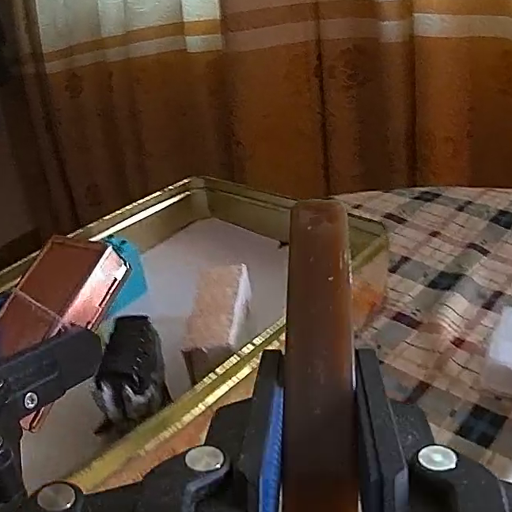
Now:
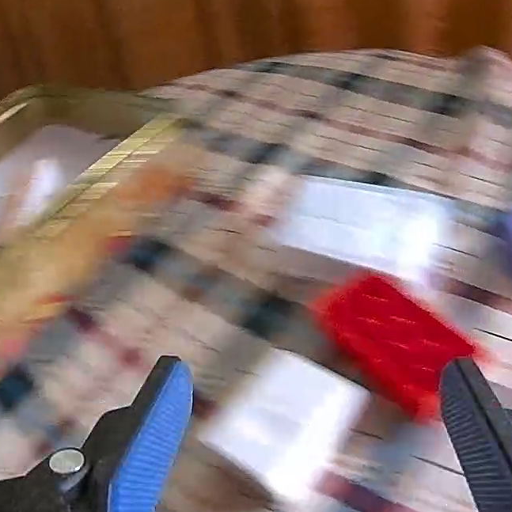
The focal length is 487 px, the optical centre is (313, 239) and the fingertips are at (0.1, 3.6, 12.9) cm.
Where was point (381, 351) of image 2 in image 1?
out of view
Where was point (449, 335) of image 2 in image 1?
out of view
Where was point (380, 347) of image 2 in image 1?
out of view
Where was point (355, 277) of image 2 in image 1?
out of view
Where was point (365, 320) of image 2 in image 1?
out of view
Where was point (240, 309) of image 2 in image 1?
[454, 419]
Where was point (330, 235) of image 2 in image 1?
out of view
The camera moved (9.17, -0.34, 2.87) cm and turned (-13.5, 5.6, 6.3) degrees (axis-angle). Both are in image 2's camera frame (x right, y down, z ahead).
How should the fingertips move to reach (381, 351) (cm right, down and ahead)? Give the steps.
Same point in image 1: out of view, so can't triangulate
Depth ≈ 17.6 cm
Right of the camera ≈ 2.5 cm
Down from the camera ≈ 4.2 cm
From the fingertips = (right, down, depth) − fingertips = (2.5, 4.2, 17.6) − (0.1, 3.6, 12.9) = (2.4, 0.6, 4.7) cm
Is that point where the fingertips would close? no
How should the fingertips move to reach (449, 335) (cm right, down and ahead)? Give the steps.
Same point in image 1: out of view, so can't triangulate
Depth ≈ 17.6 cm
Right of the camera ≈ 5.1 cm
Down from the camera ≈ 3.6 cm
From the fingertips = (right, down, depth) − fingertips = (5.1, 3.6, 17.6) − (0.1, 3.6, 12.9) = (5.0, 0.0, 4.7) cm
Is that point where the fingertips would close? no
